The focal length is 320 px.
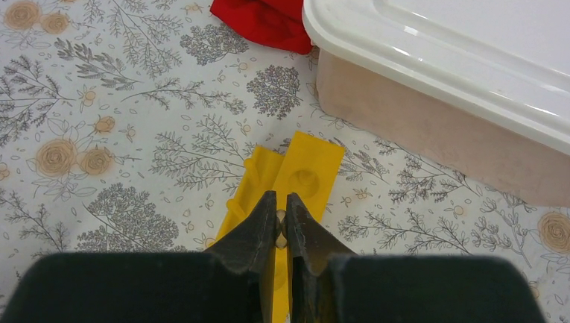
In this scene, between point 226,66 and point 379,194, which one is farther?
point 226,66

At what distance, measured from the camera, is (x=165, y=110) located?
0.333 m

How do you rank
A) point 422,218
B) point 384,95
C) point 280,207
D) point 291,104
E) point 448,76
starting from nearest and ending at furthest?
point 448,76 < point 280,207 < point 384,95 < point 422,218 < point 291,104

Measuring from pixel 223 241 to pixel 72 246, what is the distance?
0.280 m

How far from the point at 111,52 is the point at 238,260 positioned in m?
0.361

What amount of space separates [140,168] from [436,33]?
27.6 centimetres

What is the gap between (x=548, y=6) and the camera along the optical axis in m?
0.190

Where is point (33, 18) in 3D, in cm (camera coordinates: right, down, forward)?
(-28.6, -16.3, 36.0)

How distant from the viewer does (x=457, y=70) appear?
0.179 metres

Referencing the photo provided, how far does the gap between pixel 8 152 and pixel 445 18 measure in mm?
399

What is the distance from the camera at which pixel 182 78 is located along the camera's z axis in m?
0.344

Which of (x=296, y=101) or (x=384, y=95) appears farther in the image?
(x=296, y=101)

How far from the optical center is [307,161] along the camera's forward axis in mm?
228

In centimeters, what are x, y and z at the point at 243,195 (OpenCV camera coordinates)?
(-3.9, 3.2, 29.8)

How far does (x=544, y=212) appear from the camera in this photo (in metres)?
0.314

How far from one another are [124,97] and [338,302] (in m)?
0.358

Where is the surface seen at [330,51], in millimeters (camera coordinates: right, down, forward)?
(28, -67, 195)

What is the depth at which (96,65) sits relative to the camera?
1.135ft

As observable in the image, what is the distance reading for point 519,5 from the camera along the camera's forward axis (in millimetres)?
190

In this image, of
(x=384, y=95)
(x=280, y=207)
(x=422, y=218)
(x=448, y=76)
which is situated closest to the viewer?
(x=448, y=76)

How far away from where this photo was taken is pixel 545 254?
11.94 inches

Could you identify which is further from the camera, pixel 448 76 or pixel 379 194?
pixel 379 194

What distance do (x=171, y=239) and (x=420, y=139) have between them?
24.4cm
